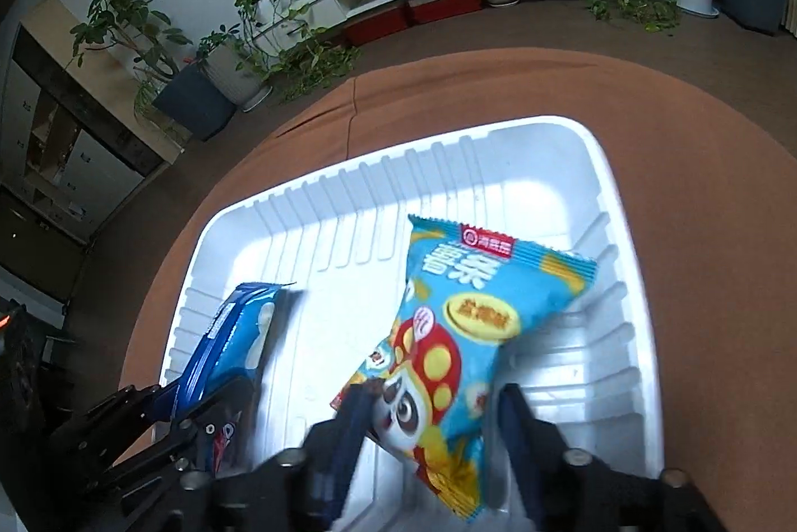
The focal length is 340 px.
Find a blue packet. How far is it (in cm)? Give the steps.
Pixel: (479, 289)
Edge pixels: (399, 455), (507, 235)
Apparent span = √((507 - 399)² + (455 - 235)²) = 245 px
True span ≈ 8.6 cm
Distance = focal length · true span / apparent span = 340 · 8.6 / 245 = 11.9 cm
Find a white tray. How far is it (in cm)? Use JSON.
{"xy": [329, 233], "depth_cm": 21.6}
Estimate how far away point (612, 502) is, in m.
0.06
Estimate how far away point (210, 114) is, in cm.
165.0
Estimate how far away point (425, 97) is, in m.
0.24
